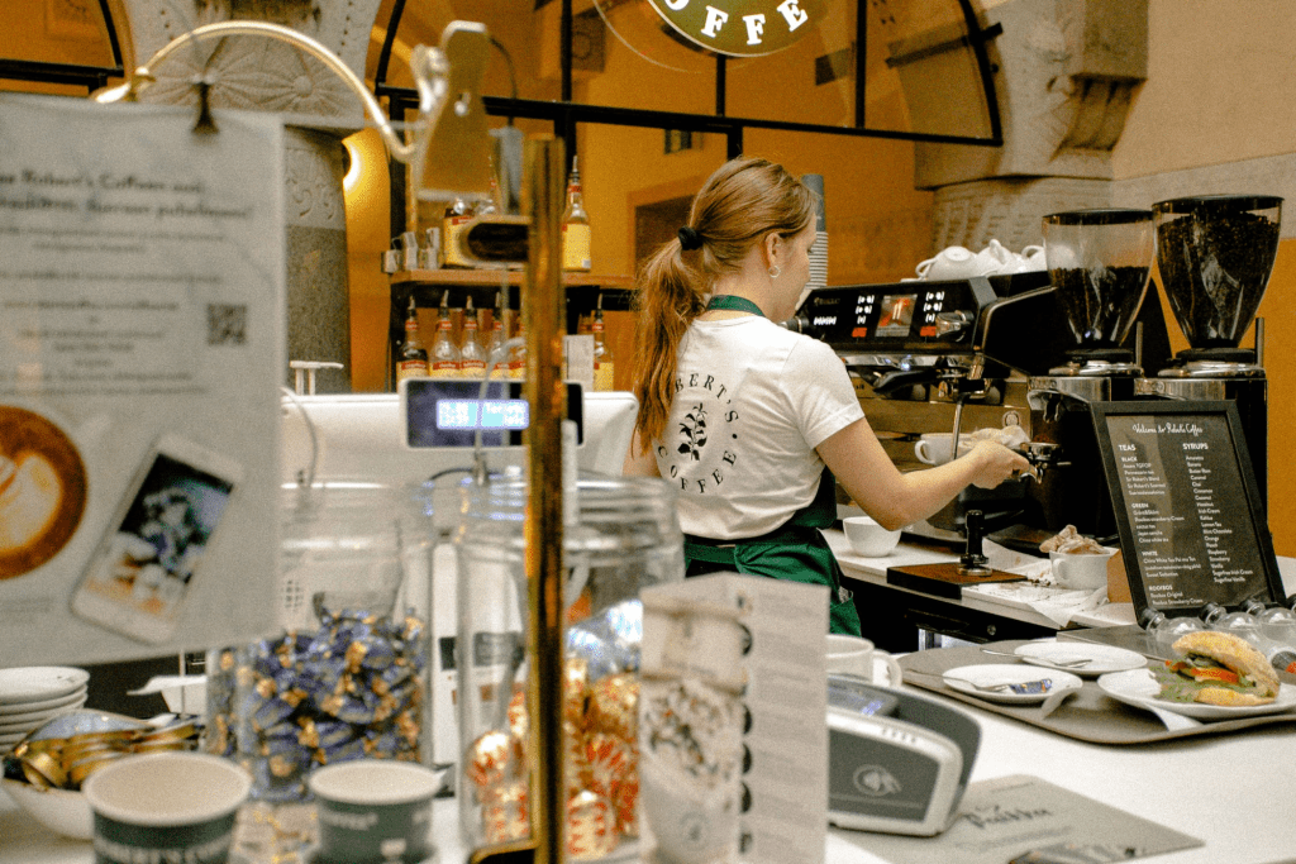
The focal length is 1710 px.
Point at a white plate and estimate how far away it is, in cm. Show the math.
Location: (1008, 677)
Opposite edges: (940, 678), (1082, 685)
Apparent size = √((1082 - 940)² + (685 - 678)²) = 142 px
Physical size ≈ 17.1 cm
Depth = focal length · physical size / apparent size = 1710 · 17.1 / 142 = 205.9 cm
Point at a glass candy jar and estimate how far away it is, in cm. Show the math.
Location: (328, 645)
Opposite edges: (279, 803), (380, 485)
Apparent size = √((380 - 279)² + (803 - 485)²) = 334 px
Physical size ≈ 28.5 cm
Depth = focal length · physical size / apparent size = 1710 · 28.5 / 334 = 145.9 cm
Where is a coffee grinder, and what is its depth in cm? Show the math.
Location: (1092, 359)
Opposite edges: (1062, 528), (1109, 209)
Apparent size = √((1109 - 1062)² + (528 - 209)²) = 322 px
Physical size ≈ 57.7 cm
Depth = focal length · physical size / apparent size = 1710 · 57.7 / 322 = 306.4 cm
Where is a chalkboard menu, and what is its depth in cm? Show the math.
Location: (1185, 504)
Opposite edges: (1143, 402), (1227, 605)
Apparent size = √((1227 - 1143)² + (605 - 402)²) = 220 px
Physical size ≈ 32.2 cm
Depth = focal length · physical size / apparent size = 1710 · 32.2 / 220 = 250.3 cm
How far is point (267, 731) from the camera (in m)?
1.44
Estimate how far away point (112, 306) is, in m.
1.25
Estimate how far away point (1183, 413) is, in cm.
258.8
